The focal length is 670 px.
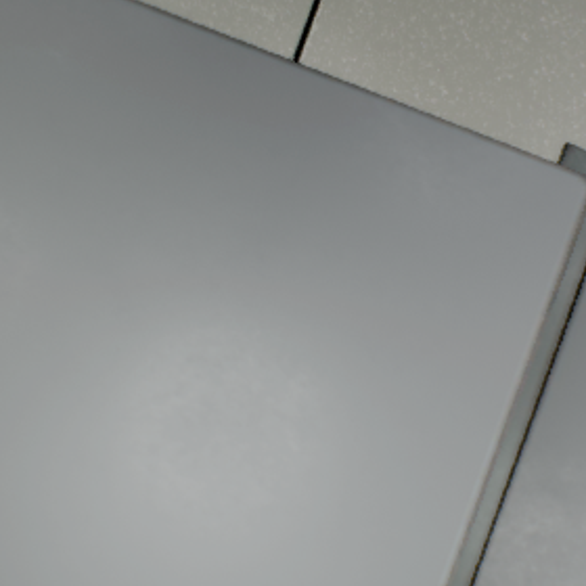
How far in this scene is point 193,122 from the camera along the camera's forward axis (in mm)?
1263

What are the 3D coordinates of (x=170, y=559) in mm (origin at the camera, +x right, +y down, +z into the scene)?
(-223, 483, 1328)

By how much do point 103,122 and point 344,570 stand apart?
0.96 metres

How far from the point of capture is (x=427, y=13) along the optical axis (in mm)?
1493

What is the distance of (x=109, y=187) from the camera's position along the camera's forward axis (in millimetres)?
1277

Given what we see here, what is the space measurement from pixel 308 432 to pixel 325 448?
44 mm

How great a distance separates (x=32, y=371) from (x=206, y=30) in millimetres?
726

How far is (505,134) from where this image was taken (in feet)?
5.12

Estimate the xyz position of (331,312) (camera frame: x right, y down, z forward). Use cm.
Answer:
(8, 3, 129)

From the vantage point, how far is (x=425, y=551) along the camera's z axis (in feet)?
4.32

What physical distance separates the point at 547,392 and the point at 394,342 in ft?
1.88

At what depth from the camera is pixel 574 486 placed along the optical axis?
5.53 feet

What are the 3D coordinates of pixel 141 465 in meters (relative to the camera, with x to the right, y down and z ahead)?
(-0.28, 0.31, 1.32)

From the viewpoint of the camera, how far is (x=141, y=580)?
1.33m

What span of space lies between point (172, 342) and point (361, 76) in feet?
2.39

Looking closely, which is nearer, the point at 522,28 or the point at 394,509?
the point at 394,509

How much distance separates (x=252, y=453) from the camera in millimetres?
1310

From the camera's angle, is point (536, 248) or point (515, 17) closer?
point (536, 248)

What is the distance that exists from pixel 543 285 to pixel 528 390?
440 millimetres

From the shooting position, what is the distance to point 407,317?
1284 mm
